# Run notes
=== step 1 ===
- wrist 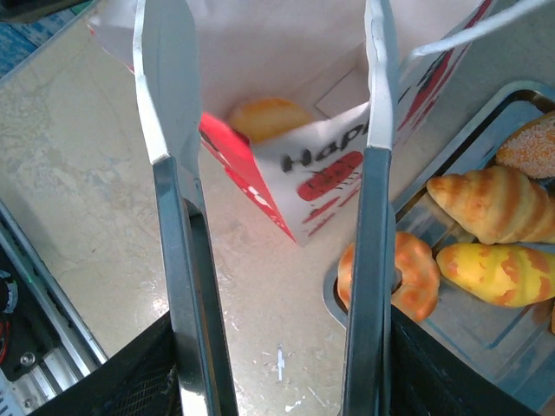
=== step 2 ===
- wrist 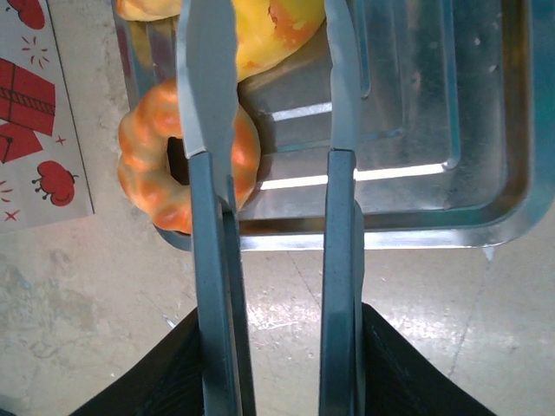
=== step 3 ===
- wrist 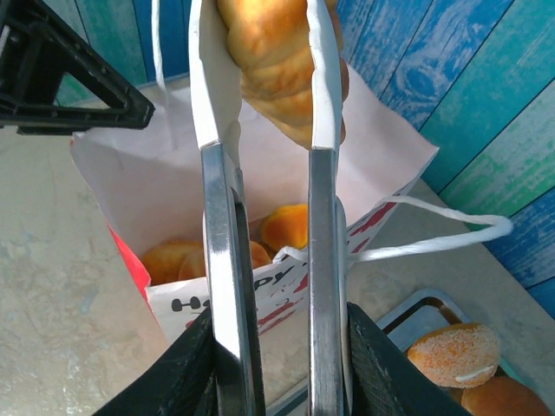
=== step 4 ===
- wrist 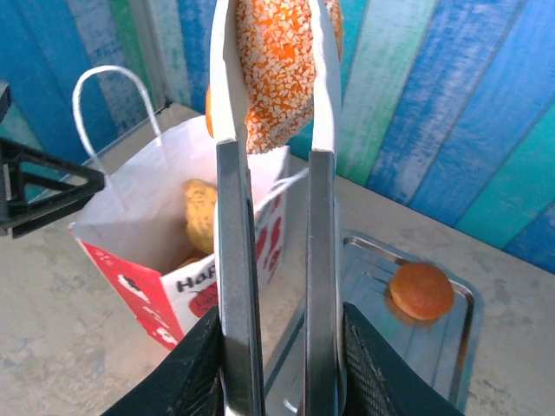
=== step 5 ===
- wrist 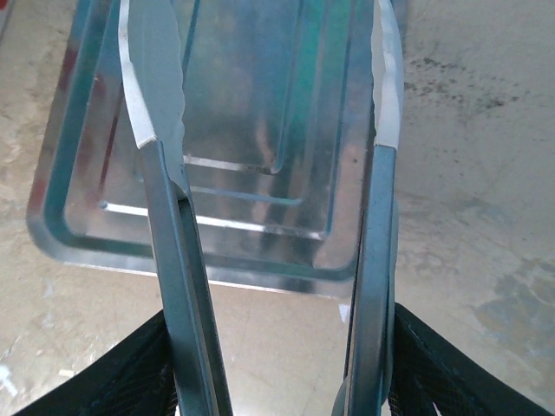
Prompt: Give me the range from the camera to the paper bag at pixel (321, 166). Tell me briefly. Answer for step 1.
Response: 0.171 m from the camera.

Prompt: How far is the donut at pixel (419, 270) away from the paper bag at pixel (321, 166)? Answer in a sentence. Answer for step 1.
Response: The distance is about 0.228 m.

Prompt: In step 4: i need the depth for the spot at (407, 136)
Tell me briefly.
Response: Close to 0.601 m.

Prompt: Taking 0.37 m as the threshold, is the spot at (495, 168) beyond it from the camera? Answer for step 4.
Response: yes

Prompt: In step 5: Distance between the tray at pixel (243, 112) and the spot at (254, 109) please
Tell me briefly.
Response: About 0.009 m apart.

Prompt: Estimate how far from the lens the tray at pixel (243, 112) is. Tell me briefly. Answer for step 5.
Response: Approximately 0.270 m.

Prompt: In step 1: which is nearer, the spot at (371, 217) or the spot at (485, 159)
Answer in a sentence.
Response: The spot at (371, 217) sits closer.

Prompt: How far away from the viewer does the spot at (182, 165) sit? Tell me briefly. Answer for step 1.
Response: Roughly 0.098 m.

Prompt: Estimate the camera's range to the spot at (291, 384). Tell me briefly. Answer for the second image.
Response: Roughly 0.256 m.

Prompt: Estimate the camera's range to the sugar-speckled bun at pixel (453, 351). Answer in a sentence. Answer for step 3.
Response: The depth is 0.372 m.

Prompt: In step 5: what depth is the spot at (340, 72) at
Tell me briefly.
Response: Roughly 0.280 m from the viewpoint.

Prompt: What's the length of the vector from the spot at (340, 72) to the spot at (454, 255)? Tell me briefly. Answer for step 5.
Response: Estimated: 0.173 m.

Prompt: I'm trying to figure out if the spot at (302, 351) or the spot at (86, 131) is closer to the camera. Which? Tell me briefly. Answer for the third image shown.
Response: The spot at (86, 131), it seems.

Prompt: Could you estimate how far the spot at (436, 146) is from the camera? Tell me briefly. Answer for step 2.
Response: 0.189 m or so.

